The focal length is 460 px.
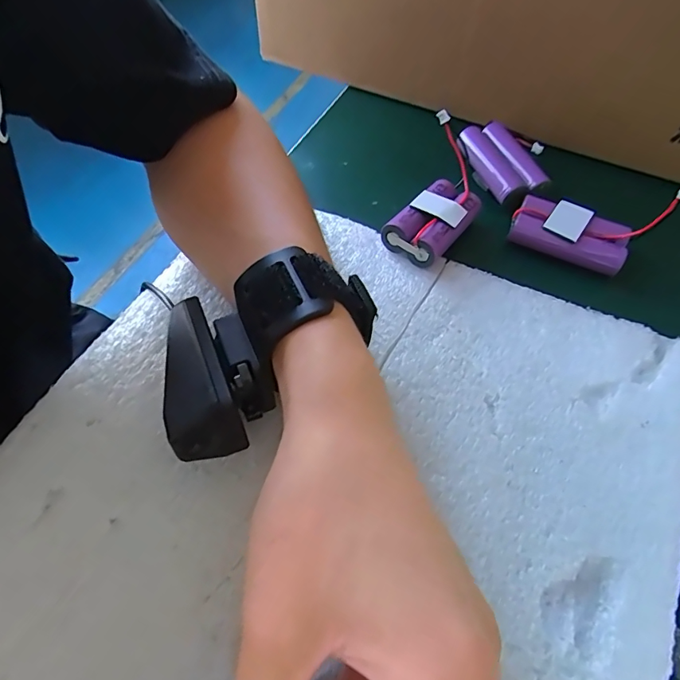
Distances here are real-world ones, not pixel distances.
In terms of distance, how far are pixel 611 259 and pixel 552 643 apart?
0.679 feet

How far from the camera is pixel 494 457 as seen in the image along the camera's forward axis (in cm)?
20.8

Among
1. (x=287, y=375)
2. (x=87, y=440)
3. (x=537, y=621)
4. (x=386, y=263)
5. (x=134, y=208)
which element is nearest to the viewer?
(x=287, y=375)

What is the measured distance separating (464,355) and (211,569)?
5.93 inches

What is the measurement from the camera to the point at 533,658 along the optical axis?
16.9 centimetres

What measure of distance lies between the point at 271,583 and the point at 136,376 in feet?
0.444

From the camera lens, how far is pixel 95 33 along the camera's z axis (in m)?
0.207

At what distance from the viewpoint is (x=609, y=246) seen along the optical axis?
273 mm

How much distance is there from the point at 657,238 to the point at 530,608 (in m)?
0.242

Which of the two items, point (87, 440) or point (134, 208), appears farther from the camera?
point (134, 208)

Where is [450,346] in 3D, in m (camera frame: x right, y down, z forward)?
(0.057, 0.003, 0.236)

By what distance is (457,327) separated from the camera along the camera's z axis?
24.1 centimetres

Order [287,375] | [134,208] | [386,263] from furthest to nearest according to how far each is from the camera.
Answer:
[134,208]
[386,263]
[287,375]

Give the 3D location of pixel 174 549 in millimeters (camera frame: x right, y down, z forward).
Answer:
(-66, 84, 184)

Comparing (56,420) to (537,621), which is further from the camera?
(56,420)

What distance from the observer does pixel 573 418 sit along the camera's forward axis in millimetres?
216

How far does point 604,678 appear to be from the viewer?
166 mm

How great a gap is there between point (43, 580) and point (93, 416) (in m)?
0.066

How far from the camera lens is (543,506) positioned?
19.8cm

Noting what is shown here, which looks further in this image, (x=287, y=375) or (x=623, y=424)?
(x=623, y=424)

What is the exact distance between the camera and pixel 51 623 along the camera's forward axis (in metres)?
0.169

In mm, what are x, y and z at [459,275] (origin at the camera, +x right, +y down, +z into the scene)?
(68, -37, 262)

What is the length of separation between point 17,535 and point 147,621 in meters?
0.065
